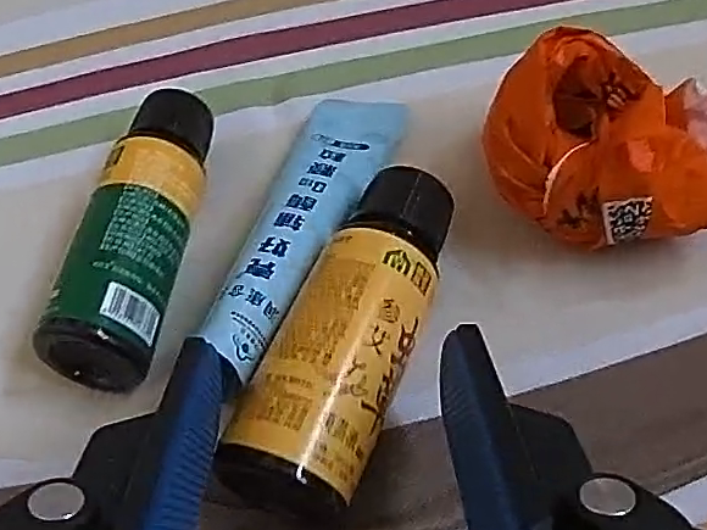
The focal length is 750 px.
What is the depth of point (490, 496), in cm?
8.3
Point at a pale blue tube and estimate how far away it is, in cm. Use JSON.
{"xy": [305, 232], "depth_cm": 14.9}
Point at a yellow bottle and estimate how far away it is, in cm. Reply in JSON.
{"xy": [338, 340], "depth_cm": 12.3}
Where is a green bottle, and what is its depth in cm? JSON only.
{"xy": [124, 243], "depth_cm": 14.2}
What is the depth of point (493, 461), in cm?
8.6
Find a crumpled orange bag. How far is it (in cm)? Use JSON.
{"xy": [612, 145], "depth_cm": 13.7}
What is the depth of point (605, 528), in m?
0.071
